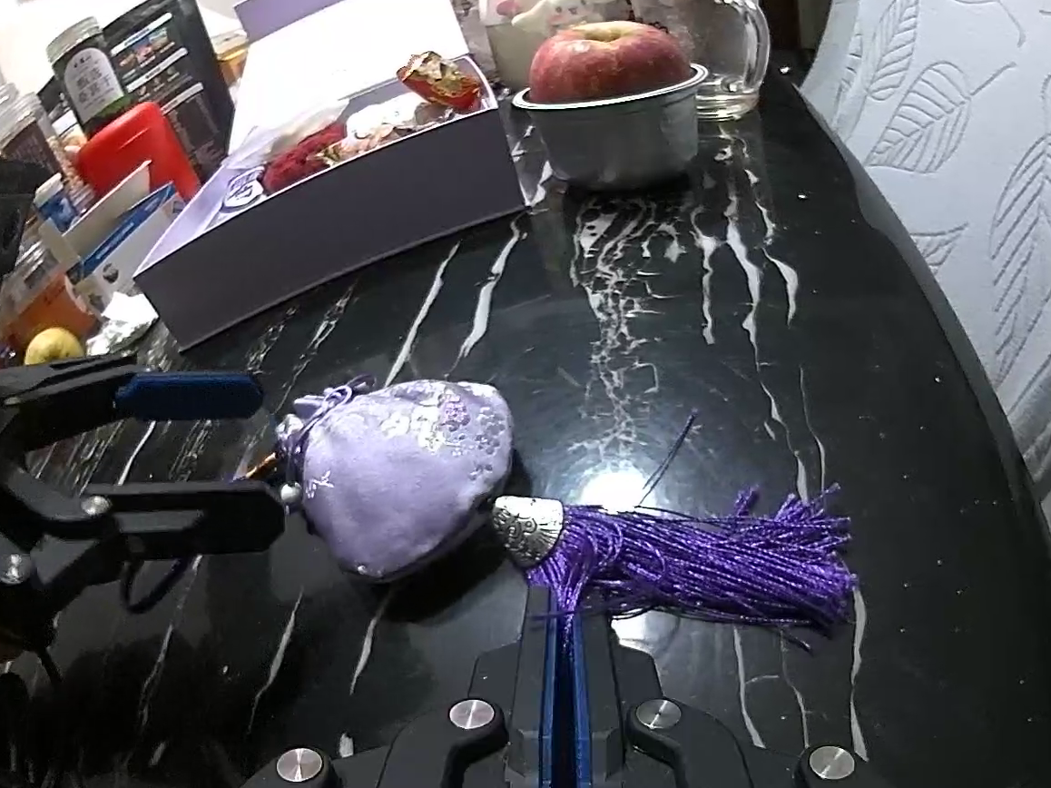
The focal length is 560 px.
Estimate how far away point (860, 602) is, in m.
0.116
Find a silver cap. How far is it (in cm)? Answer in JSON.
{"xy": [530, 529], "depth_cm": 13.6}
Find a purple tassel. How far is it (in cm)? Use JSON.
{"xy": [702, 561], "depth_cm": 12.8}
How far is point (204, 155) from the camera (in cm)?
44.2
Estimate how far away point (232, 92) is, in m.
0.519
